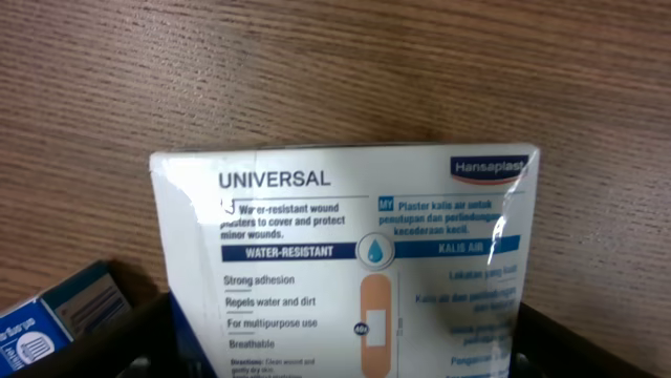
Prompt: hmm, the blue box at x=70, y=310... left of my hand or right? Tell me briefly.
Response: To line up with the blue box at x=70, y=310, the gripper must shift left.

